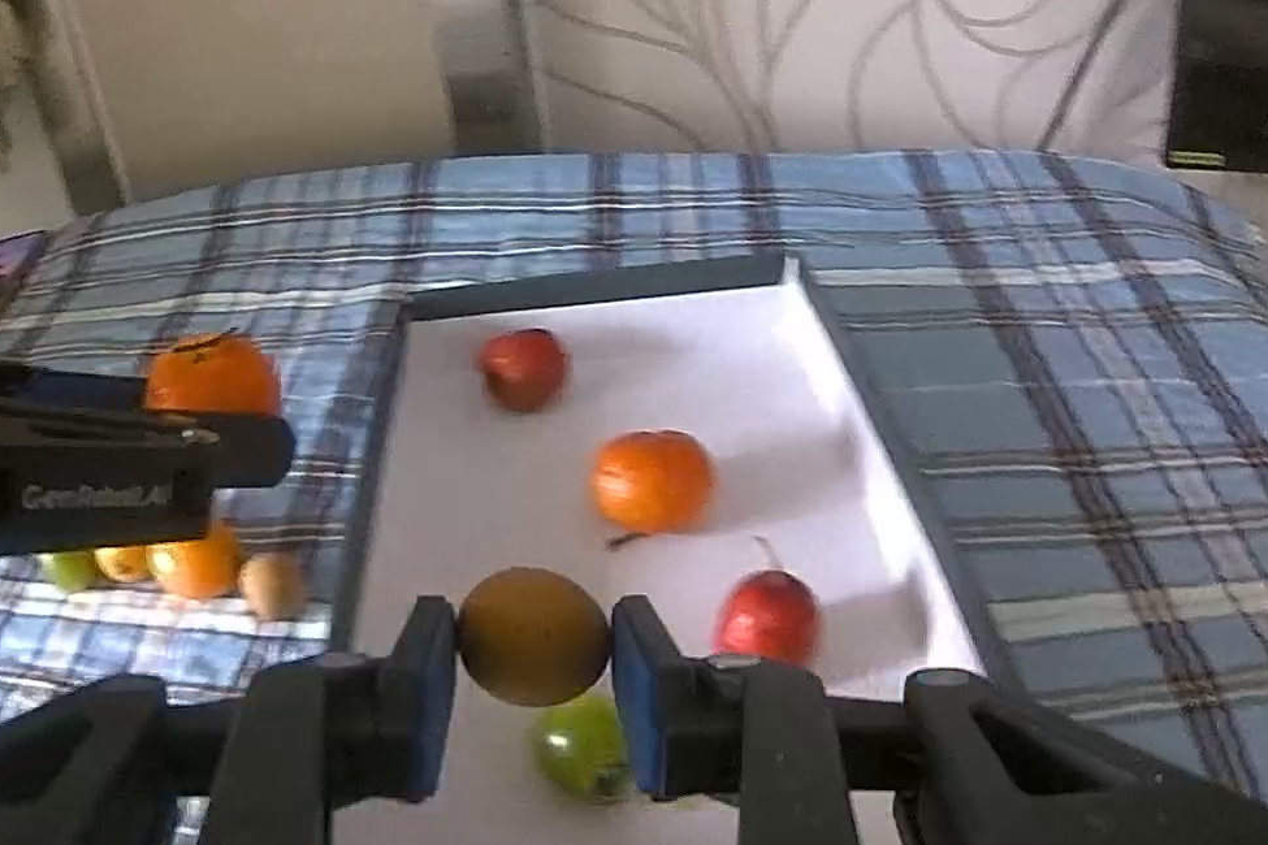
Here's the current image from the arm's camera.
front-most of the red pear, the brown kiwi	brown kiwi
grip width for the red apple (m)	0.04
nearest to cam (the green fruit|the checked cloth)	green fruit
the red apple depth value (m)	0.38
